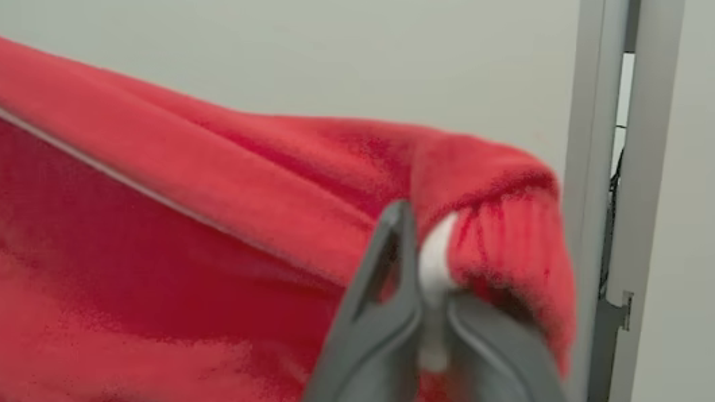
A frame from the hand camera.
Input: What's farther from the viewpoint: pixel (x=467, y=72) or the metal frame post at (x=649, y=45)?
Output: Pixel (x=467, y=72).
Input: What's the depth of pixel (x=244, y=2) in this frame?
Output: 64.9 cm.
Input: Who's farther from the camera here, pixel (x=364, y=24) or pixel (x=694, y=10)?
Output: Pixel (x=364, y=24).
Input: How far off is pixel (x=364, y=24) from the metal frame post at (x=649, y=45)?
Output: 25.2 cm.
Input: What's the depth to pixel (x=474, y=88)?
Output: 55.3 cm.
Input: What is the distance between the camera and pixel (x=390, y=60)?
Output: 59.3 cm.
